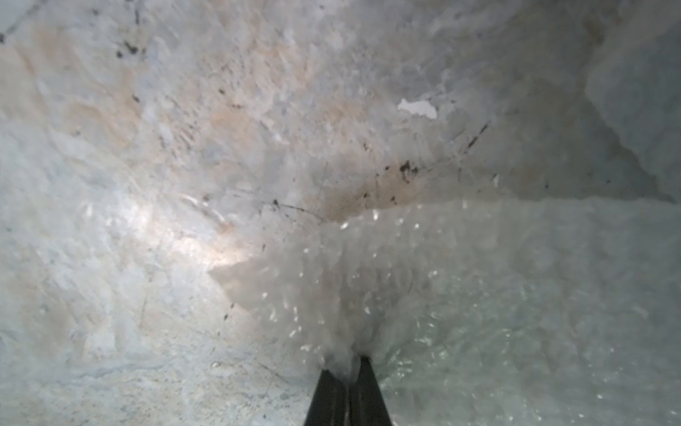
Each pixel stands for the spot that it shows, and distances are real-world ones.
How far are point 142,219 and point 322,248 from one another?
0.173 feet

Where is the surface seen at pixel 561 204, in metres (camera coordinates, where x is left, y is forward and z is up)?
(-0.067, 0.084, 0.002)

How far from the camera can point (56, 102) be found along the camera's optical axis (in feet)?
0.238

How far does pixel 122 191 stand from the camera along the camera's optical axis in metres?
0.078

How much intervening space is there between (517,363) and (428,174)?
68 millimetres

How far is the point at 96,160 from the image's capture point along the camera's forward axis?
7.6 centimetres

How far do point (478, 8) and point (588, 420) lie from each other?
0.132m

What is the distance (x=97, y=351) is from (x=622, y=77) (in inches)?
6.87

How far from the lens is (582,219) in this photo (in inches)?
3.37

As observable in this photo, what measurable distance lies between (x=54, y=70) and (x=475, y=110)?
11.1 cm

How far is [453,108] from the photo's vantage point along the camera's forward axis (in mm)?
78

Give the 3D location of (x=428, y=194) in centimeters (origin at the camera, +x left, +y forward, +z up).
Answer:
(-2.6, 8.2, 0.5)

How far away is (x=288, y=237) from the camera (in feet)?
0.273

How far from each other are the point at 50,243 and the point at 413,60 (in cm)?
11.3

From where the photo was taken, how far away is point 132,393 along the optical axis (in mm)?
92

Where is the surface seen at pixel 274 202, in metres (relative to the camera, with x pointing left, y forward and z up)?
(0.019, 0.081, 0.003)

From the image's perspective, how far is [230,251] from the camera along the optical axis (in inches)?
3.31

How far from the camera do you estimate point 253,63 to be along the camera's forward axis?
0.073 m
